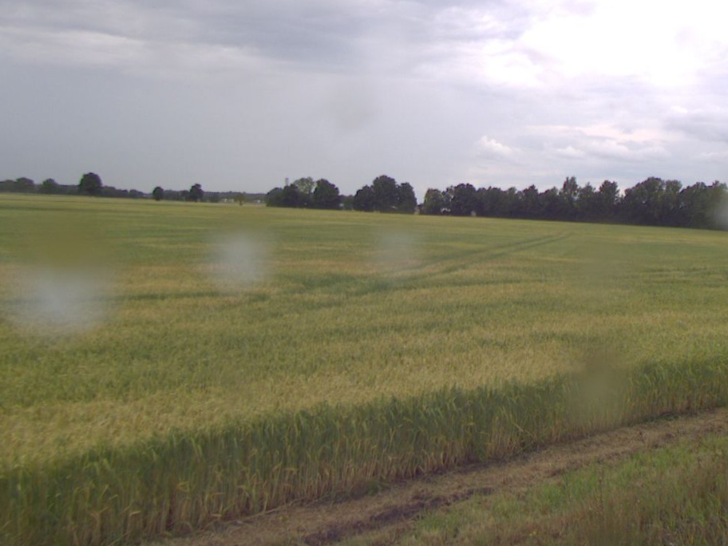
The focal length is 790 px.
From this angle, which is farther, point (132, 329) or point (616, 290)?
point (616, 290)

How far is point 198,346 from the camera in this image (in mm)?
11756

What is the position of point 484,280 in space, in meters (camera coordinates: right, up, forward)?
(3.92, -0.25, 25.35)

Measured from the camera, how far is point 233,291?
20141 millimetres

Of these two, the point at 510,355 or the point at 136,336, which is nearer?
the point at 510,355

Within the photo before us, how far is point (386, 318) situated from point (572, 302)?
584cm

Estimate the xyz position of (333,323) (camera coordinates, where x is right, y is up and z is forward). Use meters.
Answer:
(-0.52, -0.86, 14.15)

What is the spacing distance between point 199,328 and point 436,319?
13.9ft

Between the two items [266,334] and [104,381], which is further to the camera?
[266,334]

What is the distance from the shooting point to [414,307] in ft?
57.2

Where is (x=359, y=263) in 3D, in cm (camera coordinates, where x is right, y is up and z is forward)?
(-12, 36, 3178)

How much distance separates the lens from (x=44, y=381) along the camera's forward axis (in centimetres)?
893

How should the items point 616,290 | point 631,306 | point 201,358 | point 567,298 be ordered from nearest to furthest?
point 201,358 → point 631,306 → point 567,298 → point 616,290

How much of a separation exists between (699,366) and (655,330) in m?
3.92

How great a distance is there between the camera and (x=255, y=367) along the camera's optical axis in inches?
396

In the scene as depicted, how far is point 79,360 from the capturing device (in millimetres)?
10371

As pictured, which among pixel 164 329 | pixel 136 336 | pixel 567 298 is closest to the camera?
pixel 136 336

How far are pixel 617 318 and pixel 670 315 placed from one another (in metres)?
1.50

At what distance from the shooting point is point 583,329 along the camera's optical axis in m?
14.0

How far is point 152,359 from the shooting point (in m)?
10.5

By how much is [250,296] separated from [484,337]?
821 centimetres

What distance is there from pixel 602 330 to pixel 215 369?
7.48 meters

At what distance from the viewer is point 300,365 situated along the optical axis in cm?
1008
